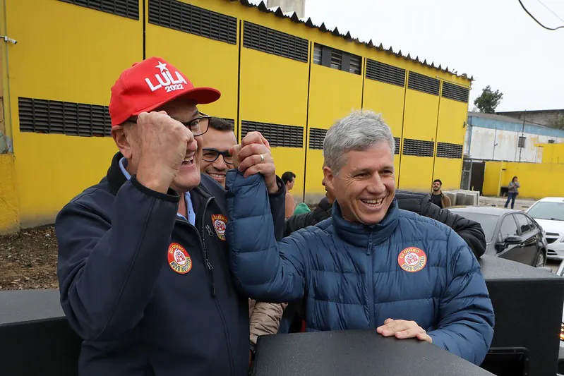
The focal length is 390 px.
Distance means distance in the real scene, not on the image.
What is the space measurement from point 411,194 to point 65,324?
2548mm

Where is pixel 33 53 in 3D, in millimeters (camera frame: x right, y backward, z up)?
(-4483, -7000, 2420)

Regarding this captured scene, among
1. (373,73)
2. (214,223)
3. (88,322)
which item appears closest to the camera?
(88,322)

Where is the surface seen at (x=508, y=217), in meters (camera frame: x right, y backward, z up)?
(3.68, -6.30, -0.48)

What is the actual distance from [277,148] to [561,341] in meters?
9.10

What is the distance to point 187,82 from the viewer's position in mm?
1314

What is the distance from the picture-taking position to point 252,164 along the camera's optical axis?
1352 mm

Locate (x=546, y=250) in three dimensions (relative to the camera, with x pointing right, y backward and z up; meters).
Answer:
(5.15, -7.57, -1.23)

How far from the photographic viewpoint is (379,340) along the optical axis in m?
1.13

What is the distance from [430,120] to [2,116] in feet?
50.6

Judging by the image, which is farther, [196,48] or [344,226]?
[196,48]

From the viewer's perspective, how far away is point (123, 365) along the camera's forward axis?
3.68 ft

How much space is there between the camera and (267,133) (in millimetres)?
11273

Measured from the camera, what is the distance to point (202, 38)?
30.7 feet

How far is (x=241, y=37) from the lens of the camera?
403 inches

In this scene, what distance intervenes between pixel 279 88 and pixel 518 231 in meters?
7.31

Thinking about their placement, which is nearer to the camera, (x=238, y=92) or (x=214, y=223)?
(x=214, y=223)

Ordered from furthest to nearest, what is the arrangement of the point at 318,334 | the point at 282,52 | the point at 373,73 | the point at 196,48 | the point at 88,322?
the point at 373,73
the point at 282,52
the point at 196,48
the point at 318,334
the point at 88,322

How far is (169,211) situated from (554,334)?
2115 mm

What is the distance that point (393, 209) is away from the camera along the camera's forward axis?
150 centimetres

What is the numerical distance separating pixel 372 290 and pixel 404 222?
1.00 ft

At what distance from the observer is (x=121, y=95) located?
1.23 meters

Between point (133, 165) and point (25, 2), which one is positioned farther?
point (25, 2)
